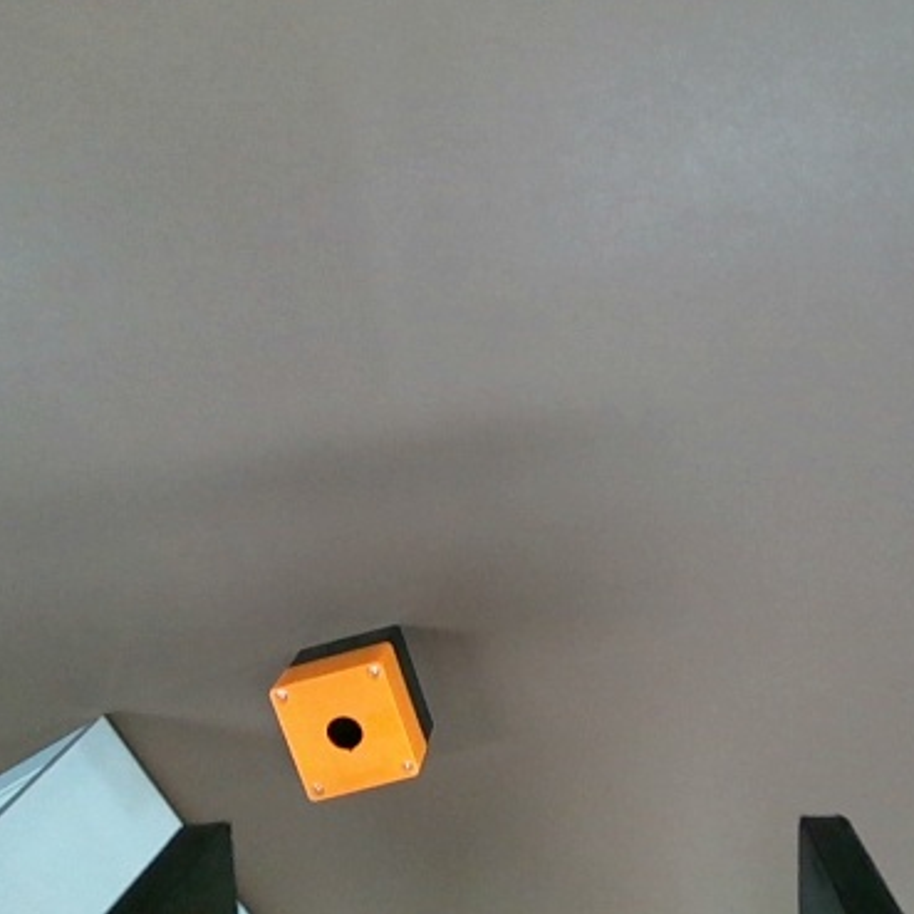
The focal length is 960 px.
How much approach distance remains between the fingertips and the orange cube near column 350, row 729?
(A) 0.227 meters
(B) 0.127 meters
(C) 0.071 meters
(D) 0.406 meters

D

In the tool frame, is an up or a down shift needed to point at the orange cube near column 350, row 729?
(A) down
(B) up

A

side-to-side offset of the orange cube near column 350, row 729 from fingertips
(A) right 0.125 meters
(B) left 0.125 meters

B

